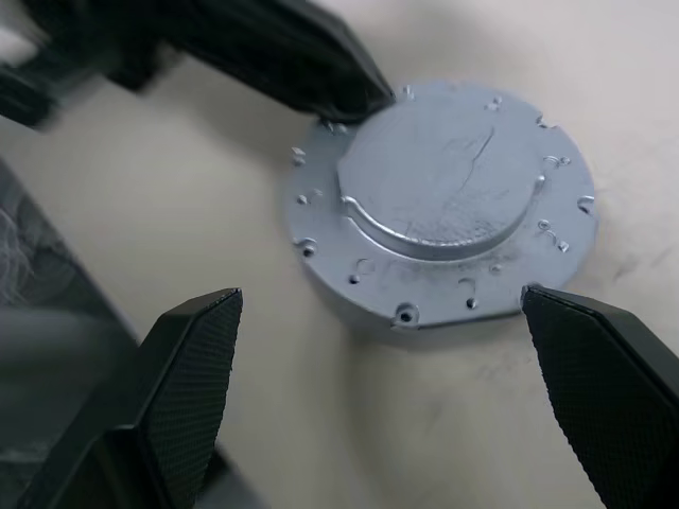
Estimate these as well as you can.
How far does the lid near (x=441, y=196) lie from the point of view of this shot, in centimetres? 12.3 cm
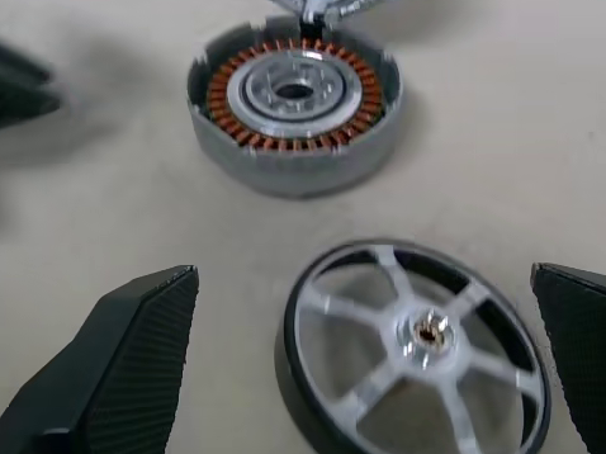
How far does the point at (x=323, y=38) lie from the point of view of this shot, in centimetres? 23.7 cm
